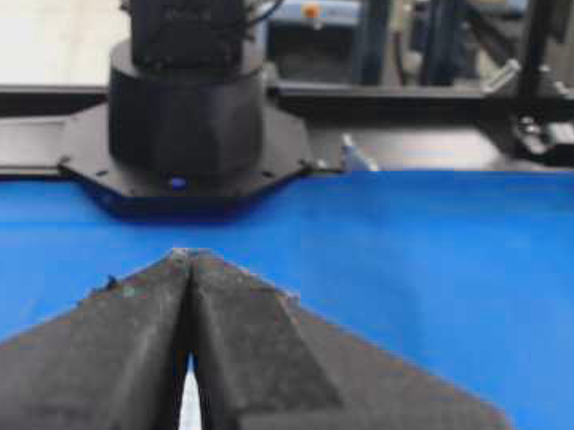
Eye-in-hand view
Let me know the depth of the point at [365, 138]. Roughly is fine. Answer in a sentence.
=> I'd say 37 inches.
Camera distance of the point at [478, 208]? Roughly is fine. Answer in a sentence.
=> It's 32 inches away.
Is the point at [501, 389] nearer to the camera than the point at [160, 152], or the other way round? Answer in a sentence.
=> The closer one is the point at [501, 389].
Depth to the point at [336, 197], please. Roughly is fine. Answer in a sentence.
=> Its depth is about 32 inches.
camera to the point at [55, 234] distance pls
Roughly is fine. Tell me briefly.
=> 29 inches.
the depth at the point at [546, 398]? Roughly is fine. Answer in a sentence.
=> I'd say 4 inches.
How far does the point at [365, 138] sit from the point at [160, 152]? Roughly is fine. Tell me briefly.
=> About 9 inches apart.
